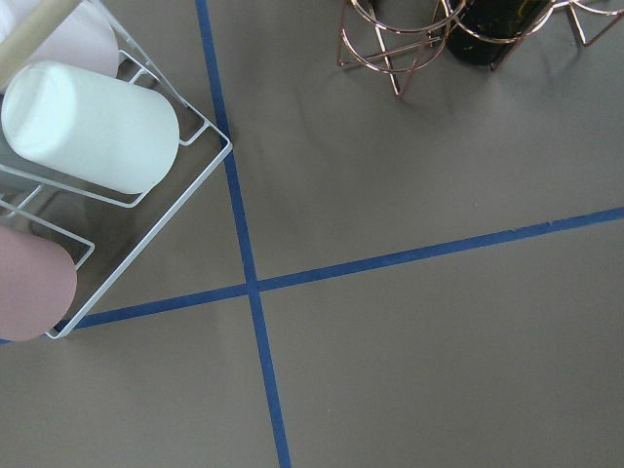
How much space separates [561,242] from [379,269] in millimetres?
161

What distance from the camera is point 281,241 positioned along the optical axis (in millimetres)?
400

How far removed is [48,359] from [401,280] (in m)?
0.32

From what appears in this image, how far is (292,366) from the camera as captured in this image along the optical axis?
391 millimetres

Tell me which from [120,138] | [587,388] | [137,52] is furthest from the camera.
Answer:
[137,52]

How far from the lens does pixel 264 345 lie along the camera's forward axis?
39.3cm

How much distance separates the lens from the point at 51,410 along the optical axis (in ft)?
1.28

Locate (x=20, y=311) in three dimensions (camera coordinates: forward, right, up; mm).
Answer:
(302, -194, -50)

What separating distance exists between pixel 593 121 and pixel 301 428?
374mm

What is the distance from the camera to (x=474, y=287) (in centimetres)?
39.4

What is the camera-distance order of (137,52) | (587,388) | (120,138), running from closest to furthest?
(120,138) < (587,388) < (137,52)

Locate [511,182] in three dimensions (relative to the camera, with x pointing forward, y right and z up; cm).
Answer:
(40.2, 17.6, 4.8)

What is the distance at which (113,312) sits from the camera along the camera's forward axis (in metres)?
0.40

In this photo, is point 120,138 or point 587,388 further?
point 587,388

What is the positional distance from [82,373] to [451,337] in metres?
0.32

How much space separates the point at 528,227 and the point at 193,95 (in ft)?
1.06

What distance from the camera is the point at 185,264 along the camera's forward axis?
1.311ft

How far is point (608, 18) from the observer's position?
41.3 centimetres

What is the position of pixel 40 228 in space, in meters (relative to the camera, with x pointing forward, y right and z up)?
(0.402, -0.242, 0.007)

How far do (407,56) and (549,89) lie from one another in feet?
0.43

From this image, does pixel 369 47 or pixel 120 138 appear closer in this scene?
pixel 120 138

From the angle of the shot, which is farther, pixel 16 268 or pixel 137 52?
pixel 137 52

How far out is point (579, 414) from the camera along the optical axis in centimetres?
38.4
